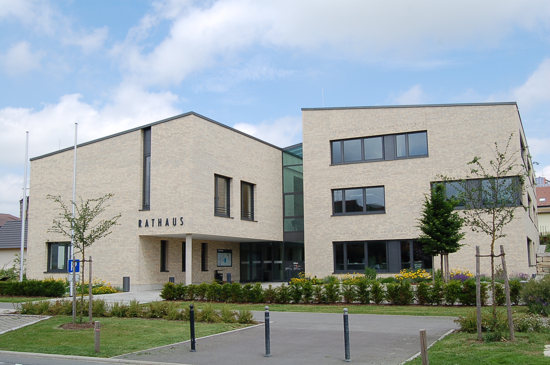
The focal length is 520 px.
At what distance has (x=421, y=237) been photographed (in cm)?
2308

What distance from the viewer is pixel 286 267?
3120cm

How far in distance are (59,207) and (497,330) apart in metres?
26.9

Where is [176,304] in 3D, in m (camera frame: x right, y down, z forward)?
(-3.18, 3.96, 16.80)

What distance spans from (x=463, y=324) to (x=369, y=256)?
17.6 meters

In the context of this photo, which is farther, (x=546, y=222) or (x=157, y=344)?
(x=546, y=222)

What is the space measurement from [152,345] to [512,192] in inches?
356

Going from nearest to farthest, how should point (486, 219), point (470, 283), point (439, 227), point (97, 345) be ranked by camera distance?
point (97, 345), point (470, 283), point (439, 227), point (486, 219)

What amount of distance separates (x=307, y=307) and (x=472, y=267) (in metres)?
12.3

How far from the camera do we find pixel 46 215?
31.5m

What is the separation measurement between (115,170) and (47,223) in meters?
6.05

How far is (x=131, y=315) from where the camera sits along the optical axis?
55.5 ft

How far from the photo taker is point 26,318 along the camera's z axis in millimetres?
17188

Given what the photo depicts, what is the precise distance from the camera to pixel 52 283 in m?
24.8

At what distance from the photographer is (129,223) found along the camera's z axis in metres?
28.3

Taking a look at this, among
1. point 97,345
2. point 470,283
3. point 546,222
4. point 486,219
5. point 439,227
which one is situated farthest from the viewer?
point 546,222

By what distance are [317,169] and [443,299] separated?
46.7ft

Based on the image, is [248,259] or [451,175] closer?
[451,175]

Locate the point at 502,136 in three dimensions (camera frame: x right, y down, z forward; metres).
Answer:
(12.02, -2.42, 27.39)

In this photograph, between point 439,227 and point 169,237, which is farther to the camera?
point 169,237

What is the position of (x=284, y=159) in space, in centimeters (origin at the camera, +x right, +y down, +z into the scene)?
(66, -157, 3509)

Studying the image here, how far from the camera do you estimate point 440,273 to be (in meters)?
25.6

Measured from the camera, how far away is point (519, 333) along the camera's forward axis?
11.1 metres
